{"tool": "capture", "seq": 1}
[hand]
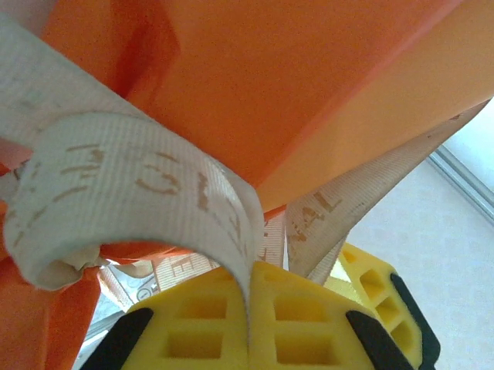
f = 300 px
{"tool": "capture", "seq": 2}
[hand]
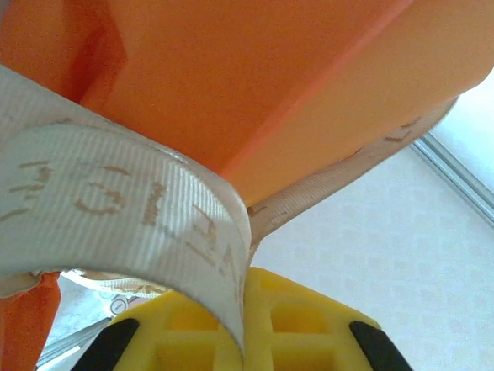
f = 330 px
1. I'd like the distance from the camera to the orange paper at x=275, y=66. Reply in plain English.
The camera is 6.0 cm from the orange paper at x=275, y=66.
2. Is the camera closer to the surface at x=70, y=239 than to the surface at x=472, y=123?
yes
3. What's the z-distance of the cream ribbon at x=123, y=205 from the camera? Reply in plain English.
4.9 cm, roughly.
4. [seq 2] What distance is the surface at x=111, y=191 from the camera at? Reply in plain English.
Roughly 4.9 cm.
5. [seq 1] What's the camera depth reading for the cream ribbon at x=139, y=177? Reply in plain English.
Around 5.2 cm.
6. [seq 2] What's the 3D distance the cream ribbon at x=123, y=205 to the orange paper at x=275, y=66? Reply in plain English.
~3.6 cm
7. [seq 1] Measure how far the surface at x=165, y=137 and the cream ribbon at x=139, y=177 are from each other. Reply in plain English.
Roughly 0.9 cm.
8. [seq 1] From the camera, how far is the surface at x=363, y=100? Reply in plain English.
6.4 cm, roughly.
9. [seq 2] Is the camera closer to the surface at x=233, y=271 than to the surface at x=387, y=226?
yes
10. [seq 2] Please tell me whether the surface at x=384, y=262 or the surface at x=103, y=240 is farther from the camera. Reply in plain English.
That's the surface at x=384, y=262.
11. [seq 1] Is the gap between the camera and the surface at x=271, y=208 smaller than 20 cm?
yes
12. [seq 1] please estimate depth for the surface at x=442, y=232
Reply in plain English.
Roughly 64.1 cm.
